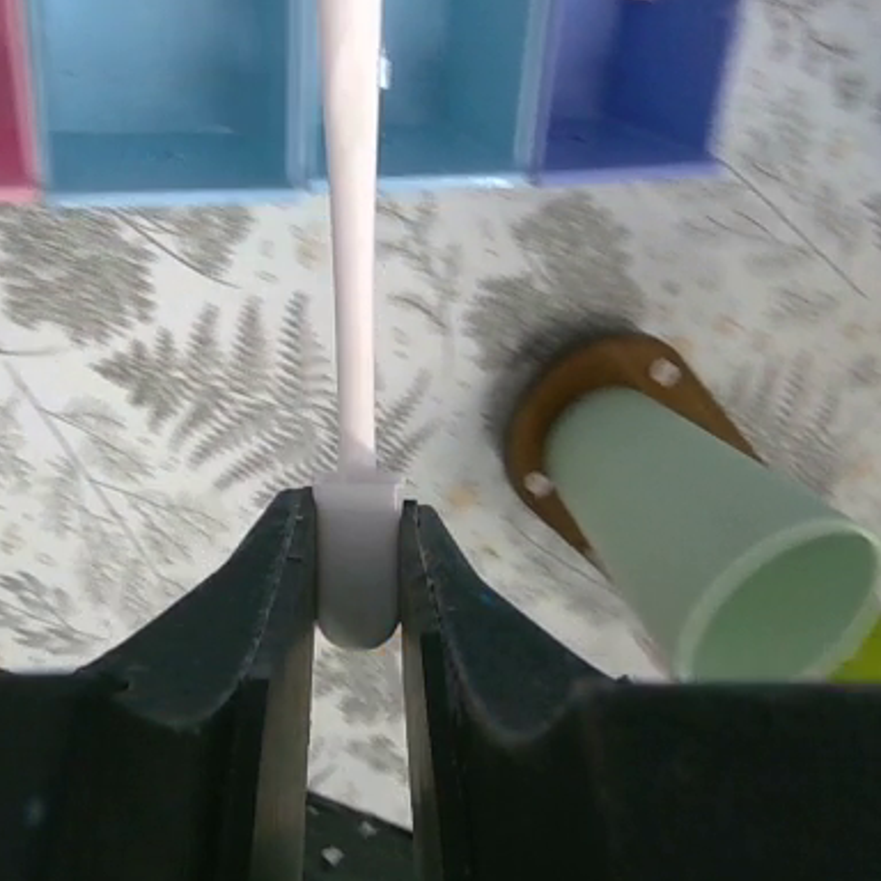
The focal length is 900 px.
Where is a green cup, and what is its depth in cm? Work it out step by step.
Position in the image: (760, 599)
Edge pixels: (548, 472), (856, 649)
Size in the image = √((856 - 548)² + (649 - 472)²) = 355 px
Physical size ≈ 14.1 cm
Distance from the camera = focal length × physical size / size in the image = 900 × 14.1 / 355 = 35.7 cm
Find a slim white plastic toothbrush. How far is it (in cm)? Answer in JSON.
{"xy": [356, 501], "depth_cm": 13.7}
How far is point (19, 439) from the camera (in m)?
0.364
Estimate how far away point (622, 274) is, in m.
0.419
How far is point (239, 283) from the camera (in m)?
0.362
